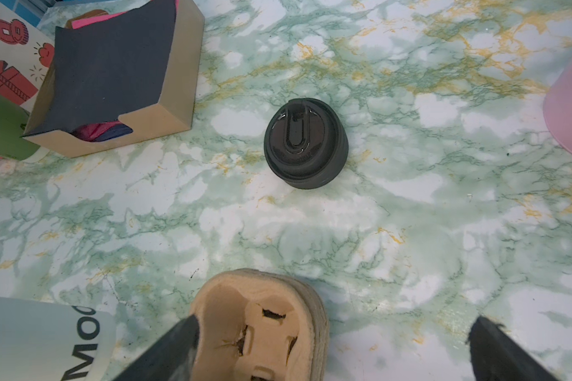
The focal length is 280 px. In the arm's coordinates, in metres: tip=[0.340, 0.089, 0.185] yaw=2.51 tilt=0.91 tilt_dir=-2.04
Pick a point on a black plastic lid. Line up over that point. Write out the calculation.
Black plastic lid: pixel (305, 134)
Where the gripper would land: (364, 321)
Error right in the picture: about -0.049 m
Error up in the picture: about 0.161 m
Picture right, in the arm's axes = (cos(yaw), sin(yaw)) = (cos(2.51), sin(2.51)) = (-0.807, 0.590)
Picture up, in the arm's axes = (-sin(yaw), cos(yaw)) = (-0.590, -0.807)
Move = error right * picture right + error up * picture up = -0.049 * (-0.807, 0.590) + 0.161 * (-0.590, -0.807) = (-0.055, -0.159) m
Goal = tip + move = (0.340, 0.089) + (-0.055, -0.159) = (0.285, -0.070) m
Distance to move = sqrt((-0.055)^2 + (-0.159)^2) = 0.168 m
Lined up before the move (within 0.02 m)? 0.168 >= 0.02, so no
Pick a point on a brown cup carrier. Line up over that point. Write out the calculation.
Brown cup carrier: pixel (260, 359)
Where the gripper would land: (364, 321)
Error right in the picture: about -0.082 m
Error up in the picture: about -0.027 m
Picture right, in the arm's axes = (cos(yaw), sin(yaw)) = (cos(2.51), sin(2.51)) = (-0.807, 0.590)
Picture up, in the arm's axes = (-sin(yaw), cos(yaw)) = (-0.590, -0.807)
Move = error right * picture right + error up * picture up = -0.082 * (-0.807, 0.590) + (-0.027) * (-0.590, -0.807) = (0.082, -0.027) m
Goal = tip + move = (0.340, 0.089) + (0.082, -0.027) = (0.422, 0.062) m
Distance to move = sqrt(0.082^2 + (-0.027)^2) = 0.086 m
Lined up before the move (within 0.02 m)? 0.086 >= 0.02, so no
